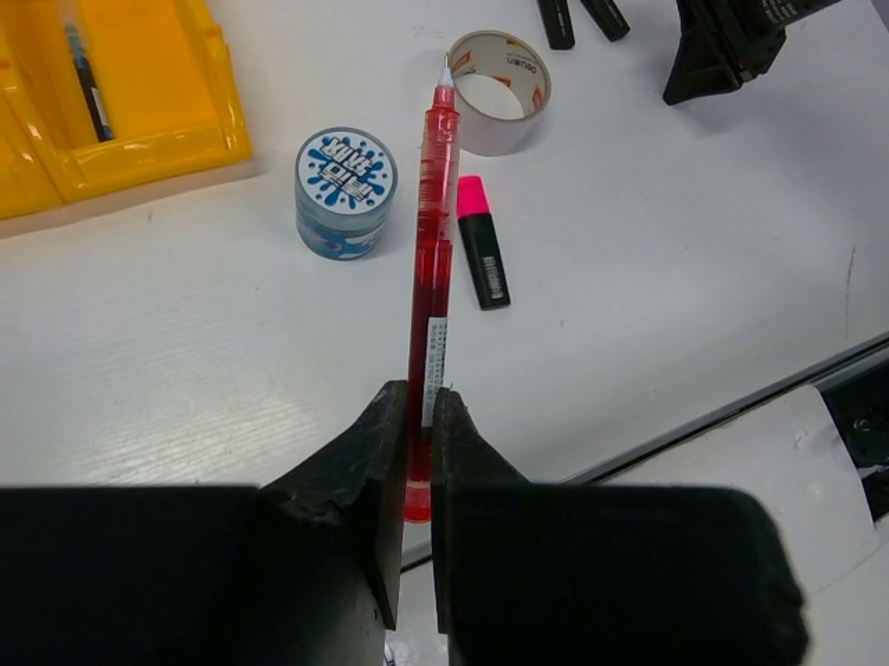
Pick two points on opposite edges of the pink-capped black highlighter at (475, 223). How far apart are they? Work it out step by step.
Real size ~ 10.7 cm
Endpoints: (464, 176), (496, 308)
Size in pixels = sqrt((496 - 464)**2 + (308 - 176)**2) = 136 px
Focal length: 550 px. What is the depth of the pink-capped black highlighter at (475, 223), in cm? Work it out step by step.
Depth = focal length * real size / size in pixels = 550 * 10.7 / 136 = 43.3 cm
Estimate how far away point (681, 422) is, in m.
0.431
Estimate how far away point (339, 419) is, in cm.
36.8
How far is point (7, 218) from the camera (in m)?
0.347
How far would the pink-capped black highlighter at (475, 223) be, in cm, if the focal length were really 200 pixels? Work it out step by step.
Depth = focal length * real size / size in pixels = 200 * 10.7 / 136 = 15.7 cm
